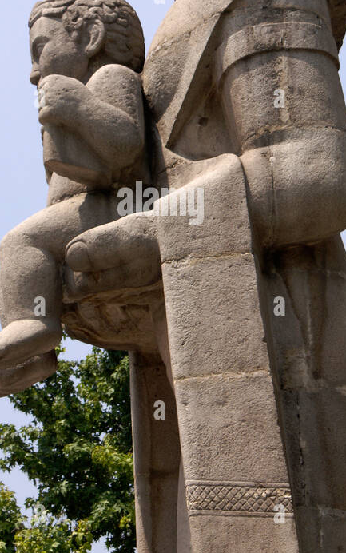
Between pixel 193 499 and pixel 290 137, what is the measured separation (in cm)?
184

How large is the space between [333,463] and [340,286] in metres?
0.91

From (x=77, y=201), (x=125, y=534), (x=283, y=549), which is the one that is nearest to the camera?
(x=283, y=549)

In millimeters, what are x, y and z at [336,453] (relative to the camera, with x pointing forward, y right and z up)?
(6148, 791, -854)

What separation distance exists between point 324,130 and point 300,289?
0.80 meters

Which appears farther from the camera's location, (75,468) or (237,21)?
(75,468)

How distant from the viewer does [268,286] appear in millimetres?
6368

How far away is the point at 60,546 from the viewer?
62.1 feet

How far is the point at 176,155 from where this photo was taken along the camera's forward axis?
679 cm

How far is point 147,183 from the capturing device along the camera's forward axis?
271 inches

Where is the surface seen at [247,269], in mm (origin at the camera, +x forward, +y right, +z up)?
(6126, 359, 33)

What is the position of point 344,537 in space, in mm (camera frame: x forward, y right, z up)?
(6010, 805, -1228)

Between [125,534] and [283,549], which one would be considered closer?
[283,549]

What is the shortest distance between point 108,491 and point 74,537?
1424 millimetres

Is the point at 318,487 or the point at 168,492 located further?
the point at 168,492

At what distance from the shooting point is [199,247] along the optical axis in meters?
6.23

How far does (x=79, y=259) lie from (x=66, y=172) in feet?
1.74

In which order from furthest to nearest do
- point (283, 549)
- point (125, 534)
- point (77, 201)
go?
point (125, 534) > point (77, 201) > point (283, 549)

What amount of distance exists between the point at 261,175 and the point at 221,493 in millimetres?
1572

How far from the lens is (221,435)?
5901 millimetres

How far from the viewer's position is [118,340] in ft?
22.8

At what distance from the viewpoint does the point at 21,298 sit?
6514 millimetres

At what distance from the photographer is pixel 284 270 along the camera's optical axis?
6.44 metres
